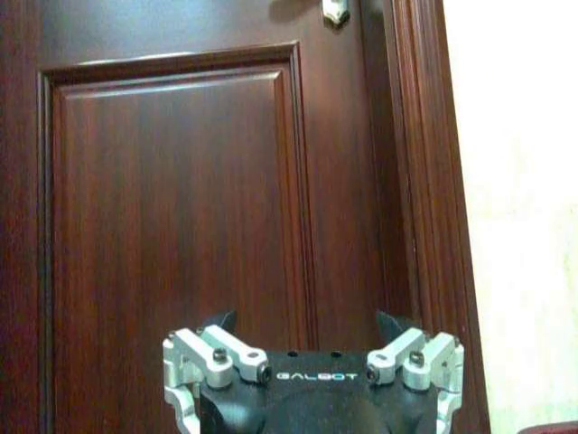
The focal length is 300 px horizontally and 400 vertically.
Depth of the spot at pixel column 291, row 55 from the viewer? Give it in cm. 49.1cm
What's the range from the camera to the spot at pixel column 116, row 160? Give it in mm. 474mm
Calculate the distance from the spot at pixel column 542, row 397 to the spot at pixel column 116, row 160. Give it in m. 0.652m
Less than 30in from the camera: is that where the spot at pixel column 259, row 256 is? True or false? True
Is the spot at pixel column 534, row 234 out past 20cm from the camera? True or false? True
